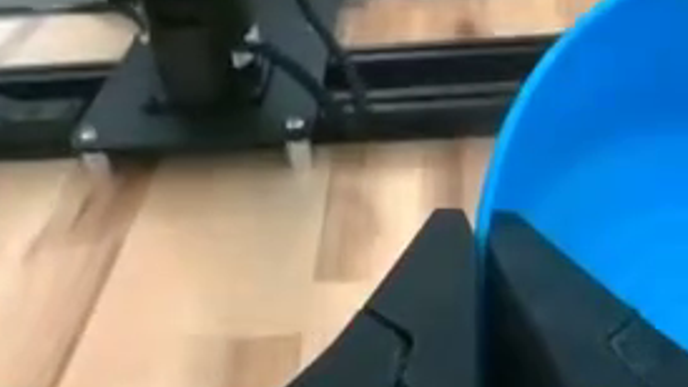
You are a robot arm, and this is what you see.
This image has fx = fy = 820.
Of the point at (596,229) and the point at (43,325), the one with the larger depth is the point at (43,325).
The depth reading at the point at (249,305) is 35 cm.
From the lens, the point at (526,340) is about 8 cm away.
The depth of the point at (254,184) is 42 cm.
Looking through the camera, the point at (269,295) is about 35 cm away.
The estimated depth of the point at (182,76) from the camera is 42 cm.
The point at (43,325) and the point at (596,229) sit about 28 cm from each other.
